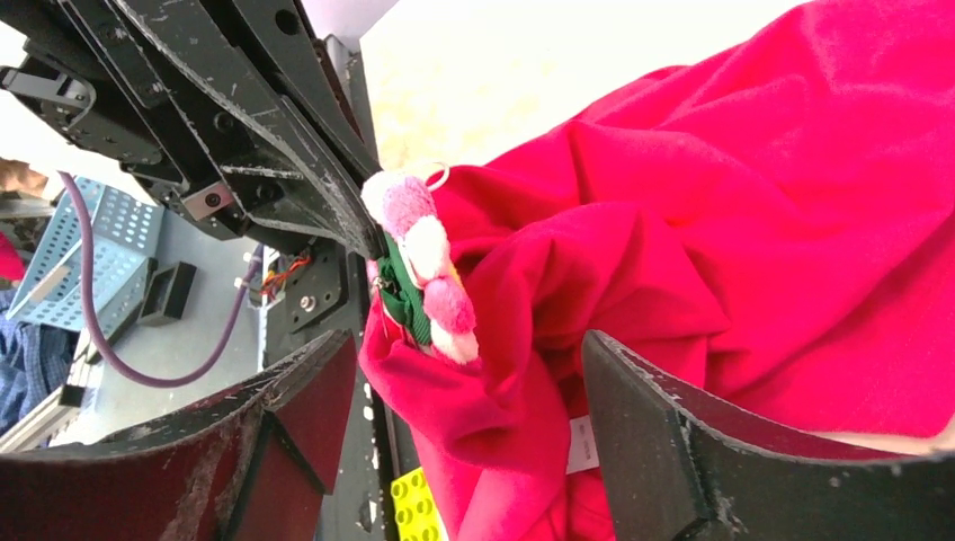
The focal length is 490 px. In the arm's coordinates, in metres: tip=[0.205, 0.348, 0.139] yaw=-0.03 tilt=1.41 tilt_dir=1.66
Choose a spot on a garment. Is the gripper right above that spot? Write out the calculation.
Garment: at (717, 224)
Where the gripper would land: (464, 341)
Error right in the picture: about 0.070 m
Error up in the picture: about 0.079 m
Picture right, in the arm's axes = (cos(yaw), sin(yaw)) = (cos(-0.03), sin(-0.03)) = (1.000, -0.030)
Picture up, in the arm's axes = (-sin(yaw), cos(yaw)) = (0.030, 1.000)
Move = error right * picture right + error up * picture up = 0.070 * (1.000, -0.030) + 0.079 * (0.030, 1.000) = (0.072, 0.077) m
New position = tip + move = (0.205, 0.348) + (0.072, 0.077) = (0.277, 0.425) m
Distance to move = sqrt(0.072^2 + 0.077^2) = 0.105 m
Lined up (within 0.02 m)? 0.105 >= 0.02, so no
